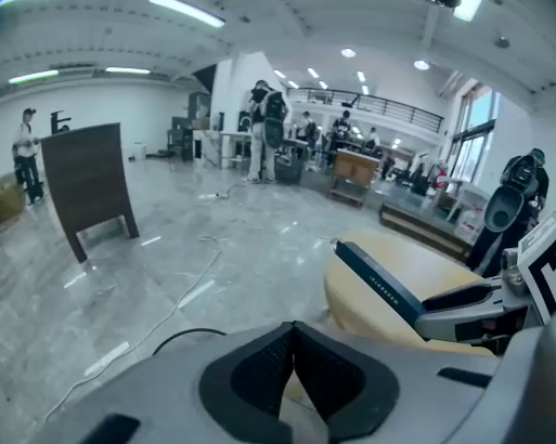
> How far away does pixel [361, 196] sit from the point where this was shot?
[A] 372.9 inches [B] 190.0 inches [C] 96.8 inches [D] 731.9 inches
[C] 96.8 inches
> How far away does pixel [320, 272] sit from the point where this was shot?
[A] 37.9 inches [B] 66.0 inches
[A] 37.9 inches
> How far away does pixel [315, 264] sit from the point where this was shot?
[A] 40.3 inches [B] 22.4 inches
[A] 40.3 inches
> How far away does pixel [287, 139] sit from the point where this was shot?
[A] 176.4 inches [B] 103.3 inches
[B] 103.3 inches
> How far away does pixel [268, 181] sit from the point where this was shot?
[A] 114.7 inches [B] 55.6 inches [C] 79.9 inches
[A] 114.7 inches
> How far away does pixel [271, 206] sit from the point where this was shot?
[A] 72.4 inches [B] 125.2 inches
[A] 72.4 inches
